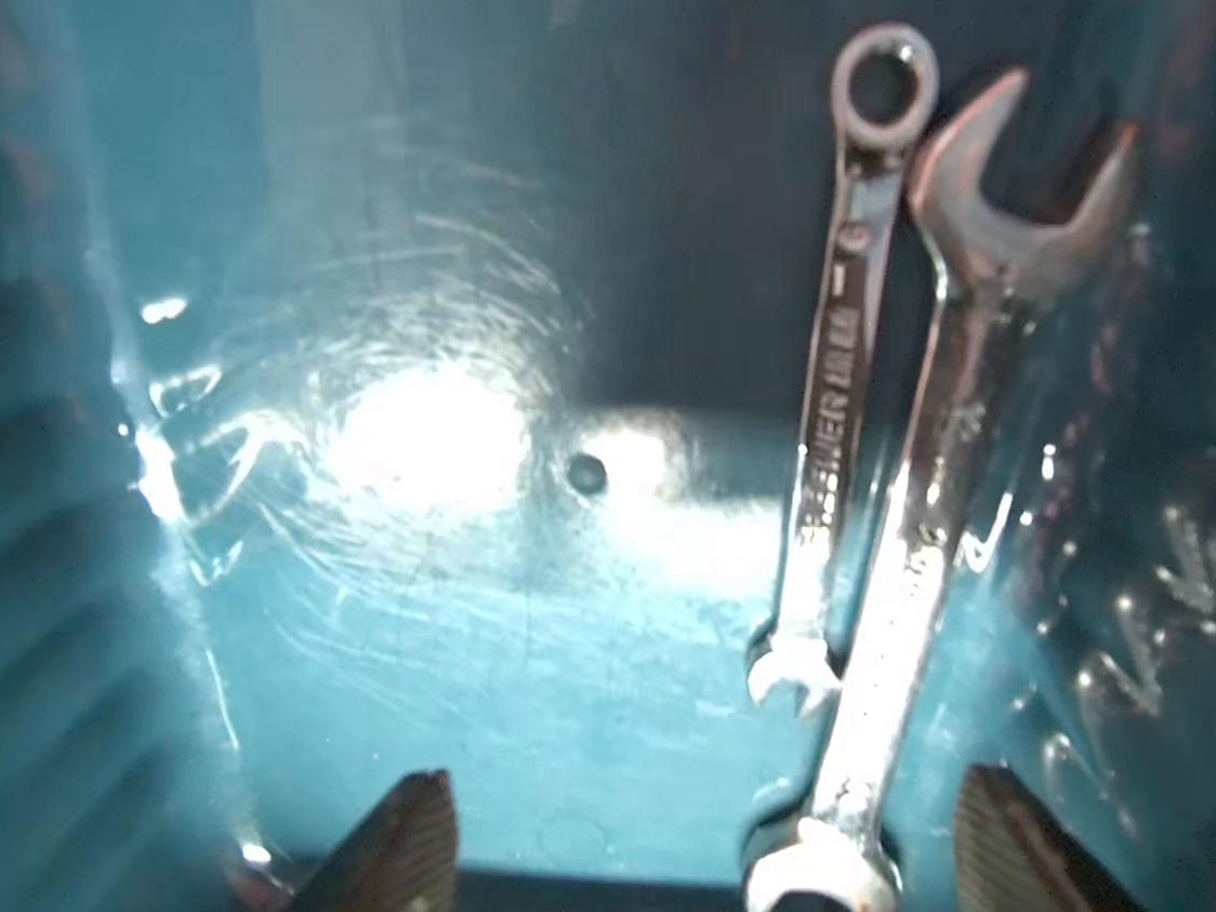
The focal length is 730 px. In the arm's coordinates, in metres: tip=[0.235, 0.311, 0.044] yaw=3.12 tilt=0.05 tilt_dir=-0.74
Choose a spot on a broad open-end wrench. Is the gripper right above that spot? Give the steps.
Broad open-end wrench: at (1007, 263)
Spot straight below the gripper: (708, 643)
Error right in the image ≈ 0.038 m
Error up in the image ≈ 0.063 m
Image right, in the arm's axes = (cos(yaw), sin(yaw)) = (cos(3.12), sin(3.12)) = (-1.000, 0.022)
Image up, in the arm's axes = (-sin(yaw), cos(yaw)) = (-0.022, -1.000)
Move = error right × image right + error up × image up = 0.038 × (-1.000, 0.022) + 0.063 × (-0.022, -1.000) = (-0.039, -0.062) m
New position = tip + move = (0.235, 0.311) + (-0.039, -0.062) = (0.196, 0.249) m
Distance to move = √((-0.039)² + (-0.062)²) = 0.073 m
Lined up (within 0.02 m)? 0.073 ≥ 0.02, so no
